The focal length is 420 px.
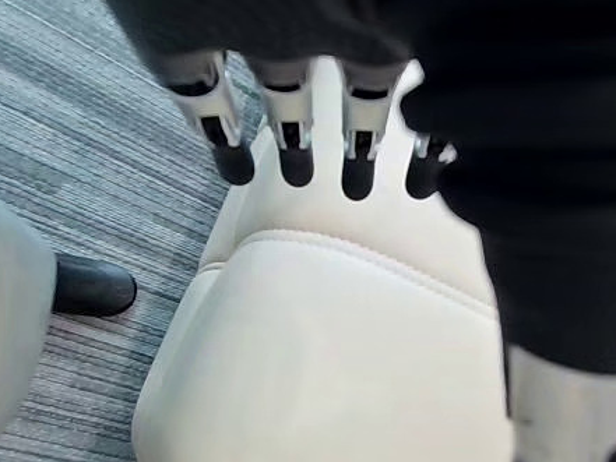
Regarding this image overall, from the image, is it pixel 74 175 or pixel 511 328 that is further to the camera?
pixel 74 175

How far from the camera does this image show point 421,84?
2.43 inches

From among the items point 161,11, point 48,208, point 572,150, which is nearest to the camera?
point 572,150

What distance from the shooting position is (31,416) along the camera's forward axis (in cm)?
49.3

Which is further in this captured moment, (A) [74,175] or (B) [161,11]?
(A) [74,175]

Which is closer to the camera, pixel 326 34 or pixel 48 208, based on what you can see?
pixel 326 34

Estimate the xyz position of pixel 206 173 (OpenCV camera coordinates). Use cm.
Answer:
(-14.2, -7.9, 62.8)

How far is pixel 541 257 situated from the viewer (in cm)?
5.2

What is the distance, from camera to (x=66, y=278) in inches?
19.88

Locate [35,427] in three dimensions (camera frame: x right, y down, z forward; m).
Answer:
(-0.307, 0.224, 0.491)

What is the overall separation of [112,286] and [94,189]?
5.14 inches

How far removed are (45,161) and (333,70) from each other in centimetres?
43.5

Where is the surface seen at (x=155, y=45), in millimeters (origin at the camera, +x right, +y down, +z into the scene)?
(-26, -32, 81)

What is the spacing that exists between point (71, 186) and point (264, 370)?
18.18 inches

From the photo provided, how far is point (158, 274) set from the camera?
1.903ft

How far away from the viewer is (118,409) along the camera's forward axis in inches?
20.95

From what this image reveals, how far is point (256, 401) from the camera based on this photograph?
208mm

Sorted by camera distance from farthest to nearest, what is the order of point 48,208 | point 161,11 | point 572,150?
point 48,208
point 161,11
point 572,150

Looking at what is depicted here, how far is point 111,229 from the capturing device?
57.0 cm

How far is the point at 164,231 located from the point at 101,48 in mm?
252

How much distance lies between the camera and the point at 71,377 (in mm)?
513

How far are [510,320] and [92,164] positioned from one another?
610 millimetres

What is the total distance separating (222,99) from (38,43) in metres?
0.604
